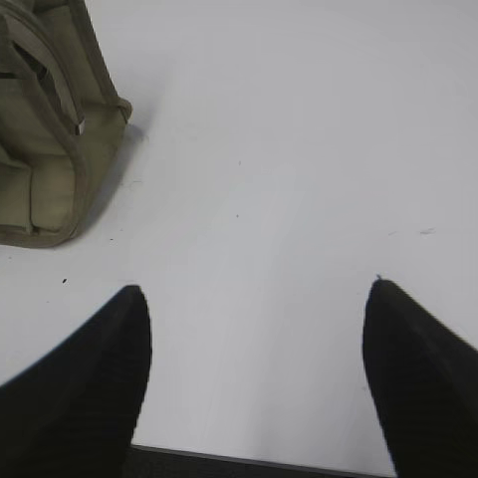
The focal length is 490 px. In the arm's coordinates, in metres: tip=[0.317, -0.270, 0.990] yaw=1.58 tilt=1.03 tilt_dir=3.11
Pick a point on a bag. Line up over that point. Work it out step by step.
Bag: pixel (36, 117)
Spot straight below the gripper: (235, 459)
Gap right in the image: about -0.132 m
Gap up in the image: about 0.191 m
Image right, in the arm's axes = (cos(yaw), sin(yaw)) = (cos(1.58), sin(1.58)) = (-0.009, 1.000)
Image up, in the arm's axes = (-sin(yaw), cos(yaw)) = (-1.000, -0.009)
Move = gap right * image right + gap up * image up = -0.132 * (-0.009, 1.000) + 0.191 * (-1.000, -0.009) = (-0.190, -0.134) m
New position = tip + move = (0.317, -0.270) + (-0.190, -0.134) = (0.127, -0.404) m
Length of the move = sqrt((-0.190)^2 + (-0.134)^2) = 0.232 m
Lined up before moving (within 0.02 m)? 0.232 >= 0.02, so no
